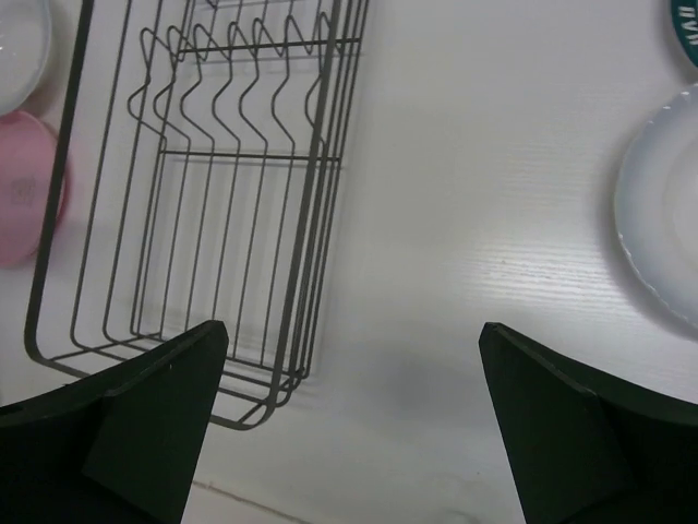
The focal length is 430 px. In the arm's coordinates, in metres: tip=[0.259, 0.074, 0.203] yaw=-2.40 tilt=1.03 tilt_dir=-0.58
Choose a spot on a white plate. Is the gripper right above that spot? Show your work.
White plate: at (658, 182)
Where the gripper would land: (451, 324)
Error right in the image: about 0.150 m
Error up in the image: about 0.099 m
Image right, in the arm's axes = (cos(yaw), sin(yaw)) = (cos(-2.40), sin(-2.40)) = (-0.737, -0.675)
Image up, in the arm's axes = (-sin(yaw), cos(yaw)) = (0.675, -0.737)
Move = error right * image right + error up * image up = 0.150 * (-0.737, -0.675) + 0.099 * (0.675, -0.737) = (-0.044, -0.174) m
Goal = tip + move = (0.259, 0.074) + (-0.044, -0.174) = (0.215, -0.100) m
Length of the move = sqrt((-0.044)^2 + (-0.174)^2) = 0.179 m
Lined up (within 0.02 m)? 0.179 >= 0.02, so no
